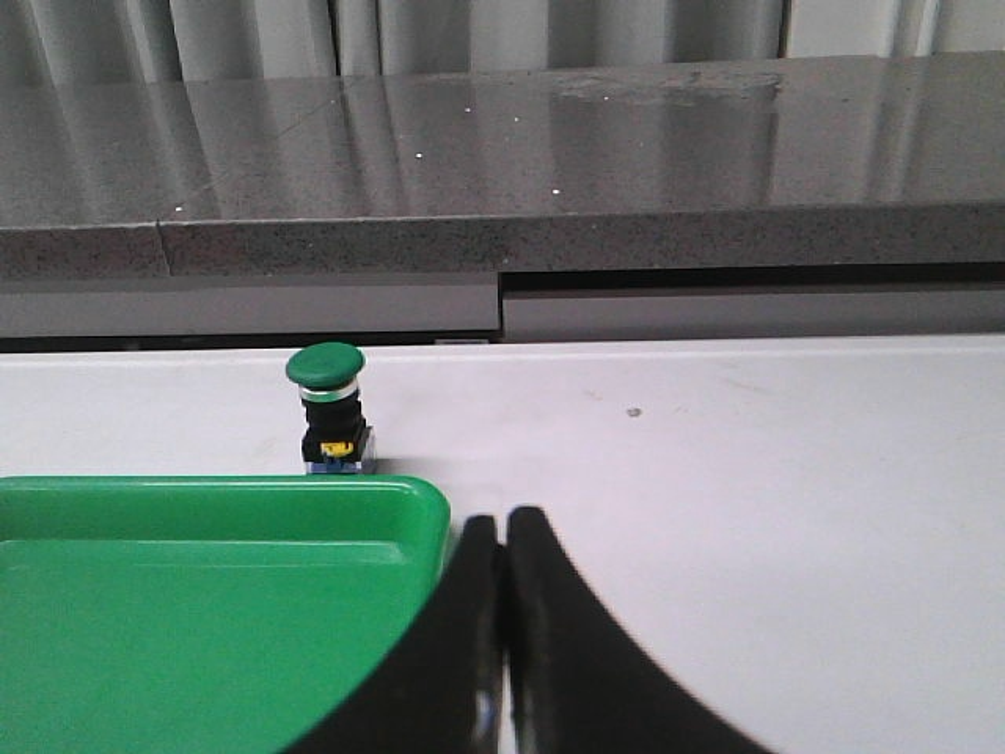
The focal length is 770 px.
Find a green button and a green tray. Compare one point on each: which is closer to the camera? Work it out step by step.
Green button: at (325, 365), depth ≈ 37.7 cm
Green tray: at (182, 613), depth ≈ 34.1 cm
Compare the depths: 34.1 < 37.7
Answer: green tray
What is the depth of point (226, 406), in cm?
49.4
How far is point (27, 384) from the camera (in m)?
0.532
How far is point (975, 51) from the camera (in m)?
0.995
